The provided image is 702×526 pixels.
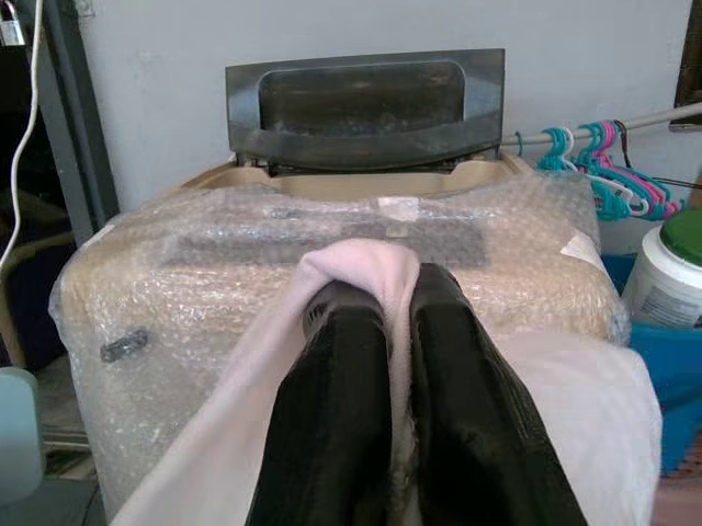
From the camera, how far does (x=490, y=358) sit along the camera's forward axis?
0.210 feet

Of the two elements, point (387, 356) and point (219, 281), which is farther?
point (219, 281)

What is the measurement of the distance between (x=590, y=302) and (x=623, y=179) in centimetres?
43.0

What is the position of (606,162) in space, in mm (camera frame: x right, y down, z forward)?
(408, -151, 709)

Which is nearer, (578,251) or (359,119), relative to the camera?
(578,251)

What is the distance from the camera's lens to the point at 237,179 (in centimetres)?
73.1

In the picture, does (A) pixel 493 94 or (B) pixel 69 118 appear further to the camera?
(B) pixel 69 118

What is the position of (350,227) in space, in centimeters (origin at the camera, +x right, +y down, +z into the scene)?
(-0.1, -2.7, 40.8)

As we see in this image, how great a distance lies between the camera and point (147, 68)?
0.89m

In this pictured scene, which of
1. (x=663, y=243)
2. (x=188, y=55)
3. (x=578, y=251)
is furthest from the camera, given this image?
(x=188, y=55)

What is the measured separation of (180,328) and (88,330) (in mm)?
108

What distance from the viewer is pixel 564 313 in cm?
34.2

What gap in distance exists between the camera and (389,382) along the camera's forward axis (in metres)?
0.06

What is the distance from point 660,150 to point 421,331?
0.94 metres

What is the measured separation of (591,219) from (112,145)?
940 millimetres

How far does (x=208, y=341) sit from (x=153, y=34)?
2.455ft

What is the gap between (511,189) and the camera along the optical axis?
0.43 m

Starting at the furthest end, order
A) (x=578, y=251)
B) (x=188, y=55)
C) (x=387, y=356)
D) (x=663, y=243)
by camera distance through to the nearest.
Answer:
(x=188, y=55), (x=663, y=243), (x=578, y=251), (x=387, y=356)

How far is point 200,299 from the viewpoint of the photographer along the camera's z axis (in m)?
0.39

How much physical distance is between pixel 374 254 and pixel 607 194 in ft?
2.22

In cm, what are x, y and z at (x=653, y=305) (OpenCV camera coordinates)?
(38.6, 6.2, 56.6)

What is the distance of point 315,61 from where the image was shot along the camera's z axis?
696mm

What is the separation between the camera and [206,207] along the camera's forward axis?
457 millimetres
